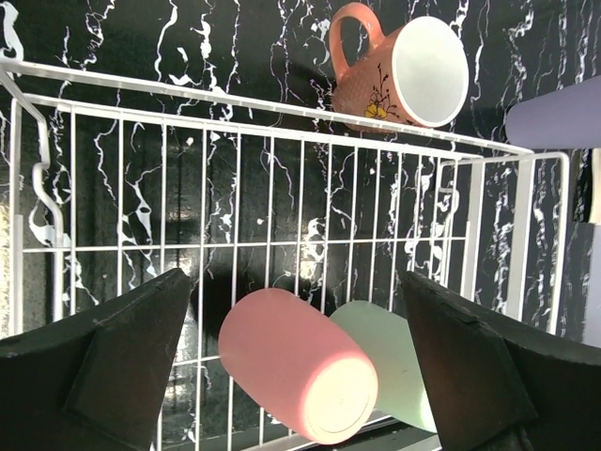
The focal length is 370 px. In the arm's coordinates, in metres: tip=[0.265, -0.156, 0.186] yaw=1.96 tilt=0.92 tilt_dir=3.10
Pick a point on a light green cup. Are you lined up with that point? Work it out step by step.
Light green cup: at (380, 333)
Going straight down, the gripper lands at: (199, 241)
Gap right in the image ≈ 0.115 m
Gap up in the image ≈ -0.065 m
Image right, in the arm's axes = (cos(yaw), sin(yaw)) = (cos(1.96), sin(1.96)) = (-0.379, 0.925)
Image up, in the arm's axes = (-sin(yaw), cos(yaw)) = (-0.925, -0.379)
Move = gap right · image right + gap up · image up = 0.115 · (-0.379, 0.925) + (-0.065) · (-0.925, -0.379) = (0.017, 0.131) m
Target = tip + move = (0.265, -0.156) + (0.017, 0.131) = (0.282, -0.025) m
Length of the move = √(0.017² + 0.131²) = 0.132 m
Lined up (within 0.02 m)? 0.132 ≥ 0.02, so no
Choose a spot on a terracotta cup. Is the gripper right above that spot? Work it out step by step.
Terracotta cup: at (409, 80)
Going straight down, the gripper lands at: (199, 241)
Gap right in the image ≈ 0.156 m
Gap up in the image ≈ 0.136 m
Image right, in the arm's axes = (cos(yaw), sin(yaw)) = (cos(1.96), sin(1.96)) = (-0.379, 0.925)
Image up, in the arm's axes = (-sin(yaw), cos(yaw)) = (-0.925, -0.379)
Move = gap right · image right + gap up · image up = 0.156 · (-0.379, 0.925) + 0.136 · (-0.925, -0.379) = (-0.185, 0.093) m
Target = tip + move = (0.265, -0.156) + (-0.185, 0.093) = (0.080, -0.063) m
Length of the move = √((-0.185)² + 0.093²) = 0.207 m
Lined up (within 0.02 m)? 0.207 ≥ 0.02, so no
